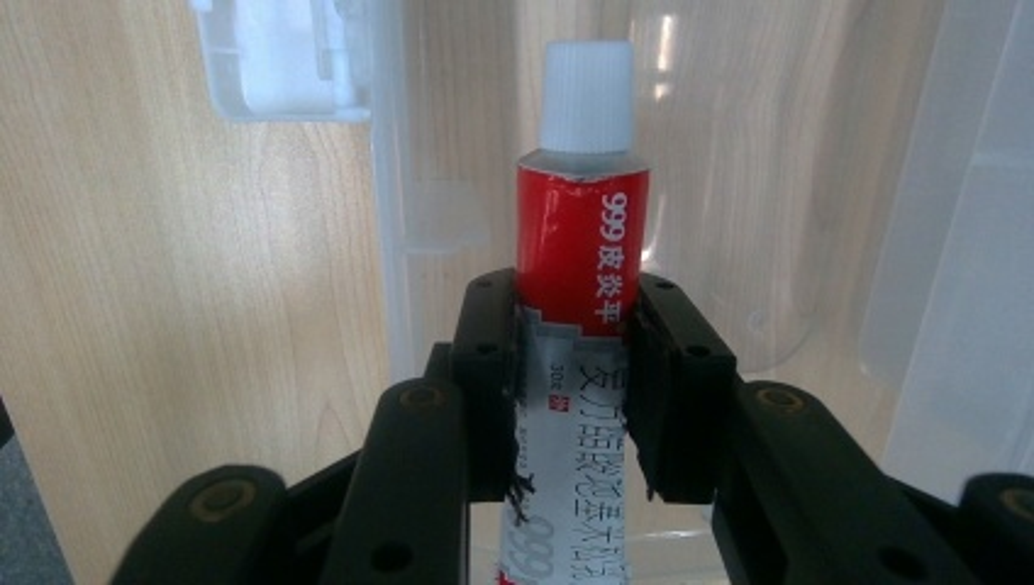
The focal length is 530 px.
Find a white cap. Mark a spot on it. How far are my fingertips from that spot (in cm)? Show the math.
Where the fingertips would meet: pixel (558, 323), depth ≈ 11.2 cm
White cap: pixel (586, 88), depth ≈ 8.3 cm
Forward = object depth − fingertip depth = 8.3 − 11.2 = -2.9 cm
Right of the fingertips ≈ 0.2 cm
Down from the fingertips ≈ -3.8 cm
Distance = √(forward² + right² + down²) = √((-2.9)² + 0.2² + (-3.8)²) = 4.8 cm
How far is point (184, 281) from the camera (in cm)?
20.8
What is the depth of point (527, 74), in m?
0.197
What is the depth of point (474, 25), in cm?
18.9
